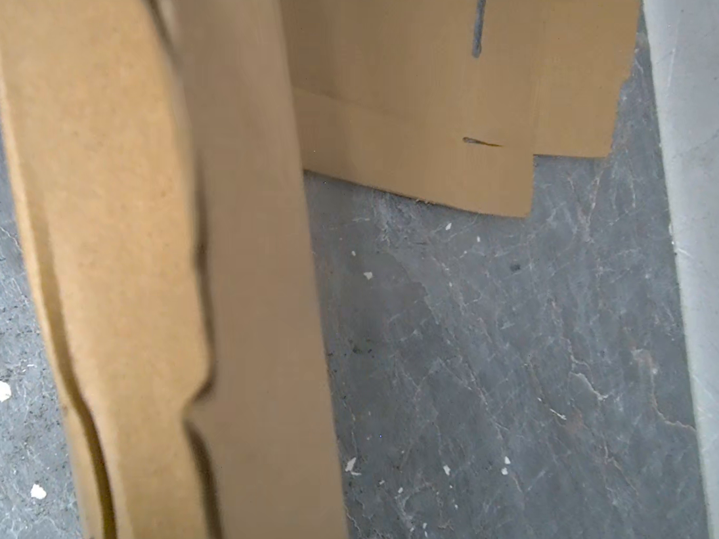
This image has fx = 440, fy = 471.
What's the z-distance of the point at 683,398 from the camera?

I'd say 463 mm.

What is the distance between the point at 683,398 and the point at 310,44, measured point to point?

Looks like 416 mm.

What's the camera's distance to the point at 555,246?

Roughly 385 mm.

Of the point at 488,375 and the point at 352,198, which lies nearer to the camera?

The closer one is the point at 352,198.

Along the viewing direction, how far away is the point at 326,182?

Looks like 279 mm.

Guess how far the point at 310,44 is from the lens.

It's 276 mm away.

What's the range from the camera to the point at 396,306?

303 mm or so.

